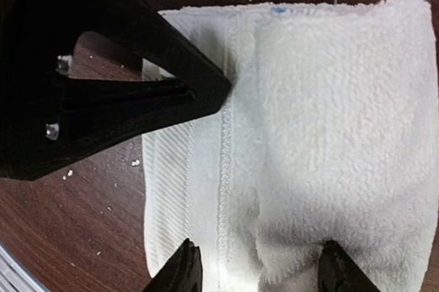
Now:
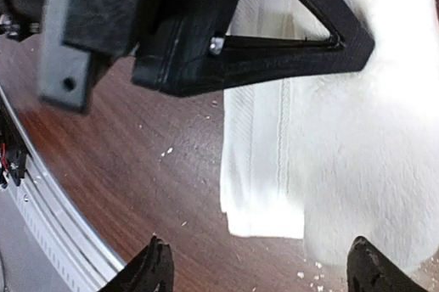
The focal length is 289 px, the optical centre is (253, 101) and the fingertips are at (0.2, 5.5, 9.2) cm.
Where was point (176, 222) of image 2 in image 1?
[90, 252]
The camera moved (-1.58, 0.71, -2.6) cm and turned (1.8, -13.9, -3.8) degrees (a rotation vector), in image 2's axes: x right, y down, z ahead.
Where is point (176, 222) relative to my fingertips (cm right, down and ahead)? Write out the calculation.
Match in image 1: (90, 252)
Lens distortion: too large to triangulate
Estimated depth ≈ 18.5 cm
Right of the camera ≈ -5.4 cm
Down from the camera ≈ 8.5 cm
From the fingertips = (right, down, depth) − fingertips = (-5.4, 8.5, 18.5) − (0.2, 5.5, 9.2) = (-5.6, 3.0, 9.3) cm
Would the fingertips close on that exact spot? no
